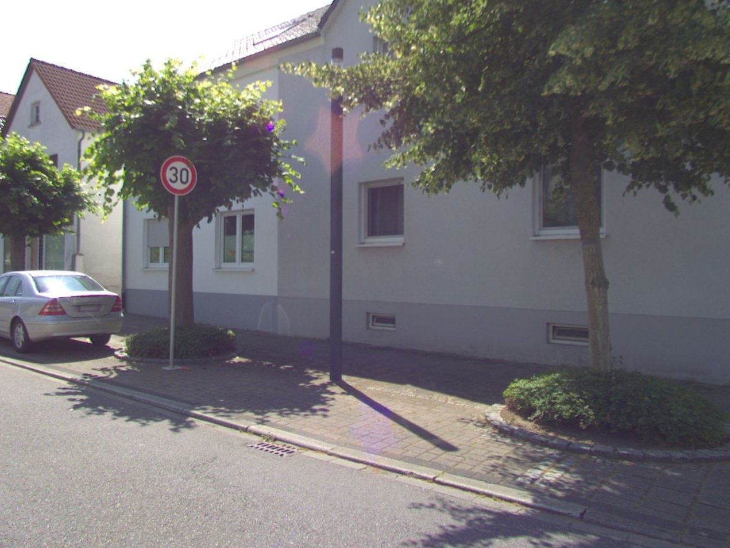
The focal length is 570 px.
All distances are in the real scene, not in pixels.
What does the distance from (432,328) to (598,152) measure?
16.9 ft

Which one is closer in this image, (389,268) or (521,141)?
(521,141)

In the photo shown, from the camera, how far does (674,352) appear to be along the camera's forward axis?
8.62 metres

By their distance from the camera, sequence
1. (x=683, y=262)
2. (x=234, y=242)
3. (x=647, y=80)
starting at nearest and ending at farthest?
1. (x=647, y=80)
2. (x=683, y=262)
3. (x=234, y=242)

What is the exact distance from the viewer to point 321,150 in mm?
12002

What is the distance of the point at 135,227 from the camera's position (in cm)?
1635

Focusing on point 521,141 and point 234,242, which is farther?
point 234,242

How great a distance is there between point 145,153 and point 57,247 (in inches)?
513

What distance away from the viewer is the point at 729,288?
823 centimetres

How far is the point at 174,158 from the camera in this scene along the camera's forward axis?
846 centimetres

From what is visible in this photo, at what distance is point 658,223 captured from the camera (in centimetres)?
866

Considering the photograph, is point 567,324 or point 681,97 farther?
point 567,324

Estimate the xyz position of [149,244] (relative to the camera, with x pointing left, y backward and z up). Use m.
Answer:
(6.36, -16.19, 0.86)

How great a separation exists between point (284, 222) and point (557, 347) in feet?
20.1

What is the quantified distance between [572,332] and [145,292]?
38.2 feet

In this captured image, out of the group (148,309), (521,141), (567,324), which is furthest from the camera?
(148,309)

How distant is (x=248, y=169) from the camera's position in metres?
8.95

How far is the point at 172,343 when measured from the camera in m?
8.89

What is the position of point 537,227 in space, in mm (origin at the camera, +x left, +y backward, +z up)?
(-2739, -9672, 734)

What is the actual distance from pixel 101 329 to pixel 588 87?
8608 millimetres

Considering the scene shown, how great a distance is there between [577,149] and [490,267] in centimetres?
388

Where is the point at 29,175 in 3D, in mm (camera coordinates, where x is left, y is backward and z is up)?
(8253, -13094, 2364)

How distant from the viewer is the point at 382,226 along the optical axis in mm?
11821
